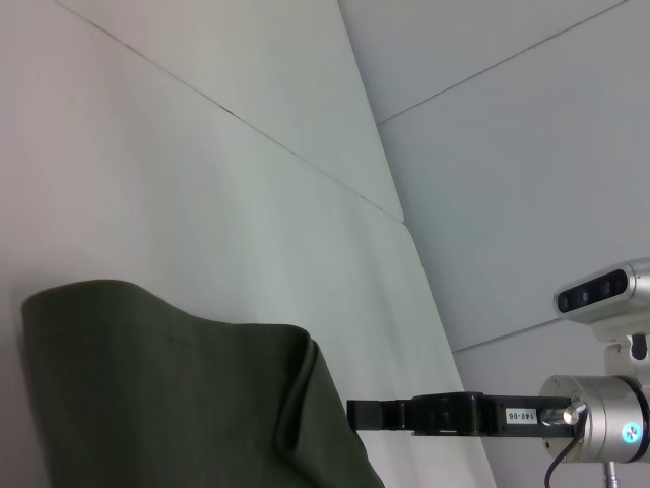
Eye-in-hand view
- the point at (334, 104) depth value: 804 mm
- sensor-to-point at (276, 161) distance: 563 mm
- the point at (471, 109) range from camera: 920 mm
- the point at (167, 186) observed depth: 390 mm
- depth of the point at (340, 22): 1007 mm
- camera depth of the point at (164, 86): 432 mm
